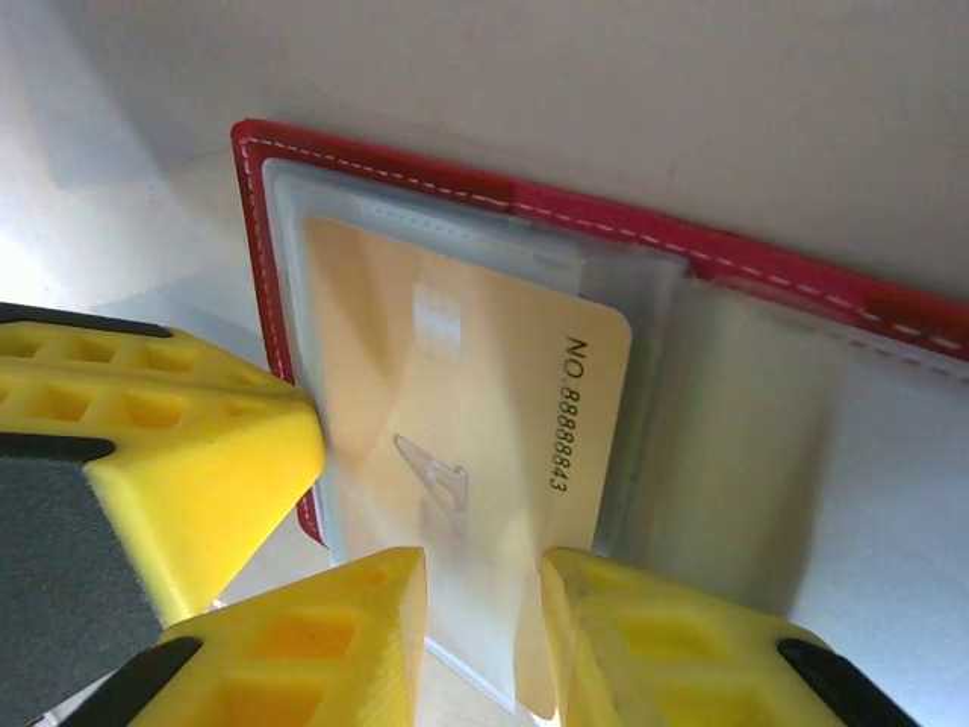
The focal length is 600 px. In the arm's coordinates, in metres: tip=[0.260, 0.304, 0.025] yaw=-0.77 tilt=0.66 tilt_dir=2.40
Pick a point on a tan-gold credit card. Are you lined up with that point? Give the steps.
Tan-gold credit card: pixel (471, 394)
Spot straight below the gripper: (512, 554)
Gap right in the picture ≈ -0.009 m
Gap up in the picture ≈ 0.028 m
Picture right, in the arm's axes = (cos(yaw), sin(yaw)) = (cos(-0.77), sin(-0.77)) = (0.718, -0.696)
Picture up, in the arm's axes = (-sin(yaw), cos(yaw)) = (0.696, 0.718)
Move = gap right × picture right + gap up × picture up = -0.009 × (0.718, -0.696) + 0.028 × (0.696, 0.718) = (0.013, 0.026) m
New position = tip + move = (0.260, 0.304) + (0.013, 0.026) = (0.273, 0.330) m
Length of the move = √(0.013² + 0.026²) = 0.029 m
Lined up (within 0.02 m)? 0.029 ≥ 0.02, so no
